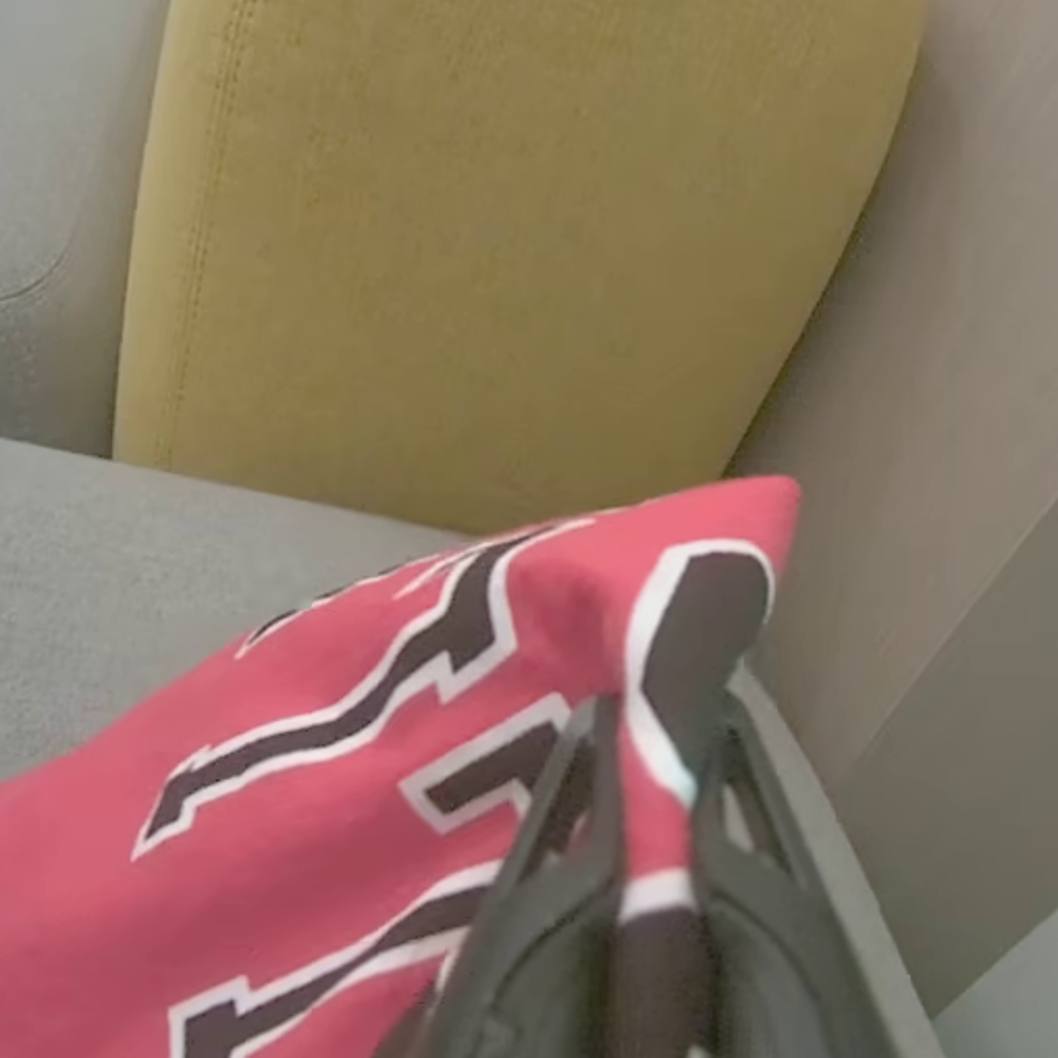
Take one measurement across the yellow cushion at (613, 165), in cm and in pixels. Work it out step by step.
Real size ≈ 30.3 cm
Opposite edges: (152, 114), (869, 194)
Size in the image = sqrt((869 - 152)^2 + (194 - 114)^2) = 721 px
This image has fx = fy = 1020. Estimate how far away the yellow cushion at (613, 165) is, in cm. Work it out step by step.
Depth = focal length * real size / size in the image = 1020 * 30.3 / 721 = 42.9 cm
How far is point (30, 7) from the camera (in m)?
0.71
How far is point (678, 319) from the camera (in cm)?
46.9
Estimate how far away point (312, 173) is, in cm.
39.8
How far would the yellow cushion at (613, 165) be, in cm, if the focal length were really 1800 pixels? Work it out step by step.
Depth = focal length * real size / size in the image = 1800 * 30.3 / 721 = 75.6 cm
